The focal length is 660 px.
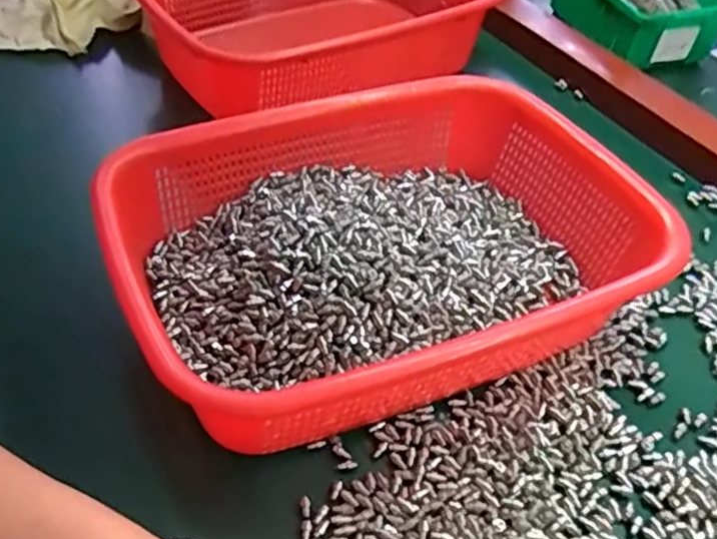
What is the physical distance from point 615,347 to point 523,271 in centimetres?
6.8

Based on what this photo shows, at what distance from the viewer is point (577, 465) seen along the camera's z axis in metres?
0.332

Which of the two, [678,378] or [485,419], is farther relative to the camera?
[678,378]

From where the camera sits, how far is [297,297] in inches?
13.76

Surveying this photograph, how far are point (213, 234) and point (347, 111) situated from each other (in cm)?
11.8

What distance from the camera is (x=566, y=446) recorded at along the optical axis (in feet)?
1.108

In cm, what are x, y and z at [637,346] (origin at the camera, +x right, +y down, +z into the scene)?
(16.0, 4.6, 39.7)

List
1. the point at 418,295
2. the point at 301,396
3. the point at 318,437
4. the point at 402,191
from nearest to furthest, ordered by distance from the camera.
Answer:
the point at 301,396 → the point at 318,437 → the point at 418,295 → the point at 402,191

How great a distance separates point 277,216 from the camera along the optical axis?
0.387 metres

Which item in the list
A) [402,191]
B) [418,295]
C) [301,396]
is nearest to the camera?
[301,396]

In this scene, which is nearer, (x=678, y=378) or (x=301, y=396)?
(x=301, y=396)

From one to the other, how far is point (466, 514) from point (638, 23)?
1.590 feet

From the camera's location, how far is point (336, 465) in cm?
32.0

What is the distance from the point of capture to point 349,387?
270 millimetres

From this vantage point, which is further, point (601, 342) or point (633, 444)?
point (601, 342)

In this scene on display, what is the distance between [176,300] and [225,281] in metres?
0.032

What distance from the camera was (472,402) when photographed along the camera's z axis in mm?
354

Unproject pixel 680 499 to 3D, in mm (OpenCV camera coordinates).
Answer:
(153, 111, 324)

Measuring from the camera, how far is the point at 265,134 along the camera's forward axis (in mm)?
413

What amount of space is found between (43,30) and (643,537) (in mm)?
603

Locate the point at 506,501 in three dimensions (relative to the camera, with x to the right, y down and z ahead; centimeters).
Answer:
(6.8, 10.9, 30.9)

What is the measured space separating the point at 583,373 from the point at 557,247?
92 millimetres

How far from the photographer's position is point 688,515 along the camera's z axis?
0.318m
